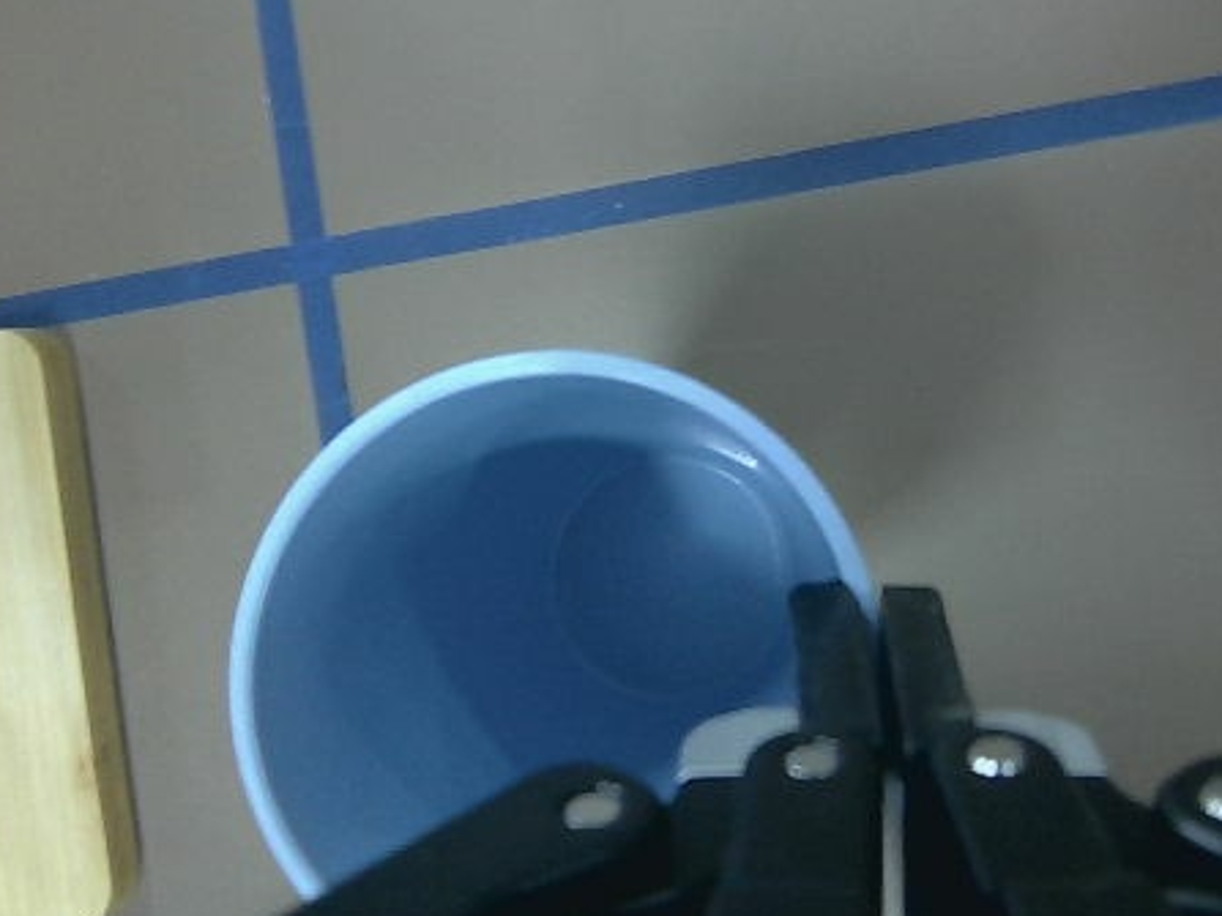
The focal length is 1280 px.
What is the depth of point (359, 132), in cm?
32.2
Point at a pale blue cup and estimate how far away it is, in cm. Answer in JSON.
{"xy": [534, 567], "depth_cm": 24.4}
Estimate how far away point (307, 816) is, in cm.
16.6
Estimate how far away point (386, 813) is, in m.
0.18
